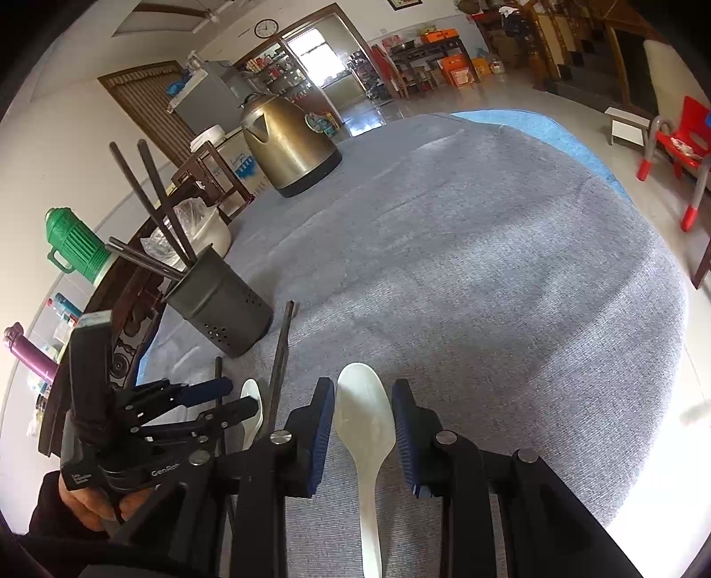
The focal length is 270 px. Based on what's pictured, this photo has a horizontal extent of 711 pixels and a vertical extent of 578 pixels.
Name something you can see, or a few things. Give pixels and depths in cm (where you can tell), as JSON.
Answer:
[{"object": "large spoon", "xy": [365, 423]}, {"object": "kettle", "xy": [289, 142], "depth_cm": 41.7}, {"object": "desk", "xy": [489, 249], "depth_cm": 19.1}]

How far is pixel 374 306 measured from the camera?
219mm

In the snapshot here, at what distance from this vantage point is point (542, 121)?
0.224 meters

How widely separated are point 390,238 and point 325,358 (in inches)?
5.14

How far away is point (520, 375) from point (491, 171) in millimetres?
223

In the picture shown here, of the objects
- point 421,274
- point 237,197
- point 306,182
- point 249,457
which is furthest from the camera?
point 237,197

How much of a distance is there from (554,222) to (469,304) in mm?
104

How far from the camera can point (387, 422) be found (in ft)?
0.489

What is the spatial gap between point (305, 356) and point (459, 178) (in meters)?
0.245

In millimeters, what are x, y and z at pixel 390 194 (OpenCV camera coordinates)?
(37, -145, 310)

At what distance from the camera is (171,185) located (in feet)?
4.468

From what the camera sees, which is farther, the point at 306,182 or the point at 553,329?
the point at 306,182

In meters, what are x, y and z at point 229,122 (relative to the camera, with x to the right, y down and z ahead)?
(-1.338, -1.961, 2.057)

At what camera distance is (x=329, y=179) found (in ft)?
1.485

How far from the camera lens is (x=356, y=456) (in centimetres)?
14.8

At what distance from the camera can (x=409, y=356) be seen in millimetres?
180

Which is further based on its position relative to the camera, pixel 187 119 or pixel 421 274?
pixel 187 119

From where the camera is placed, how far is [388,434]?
0.145 meters
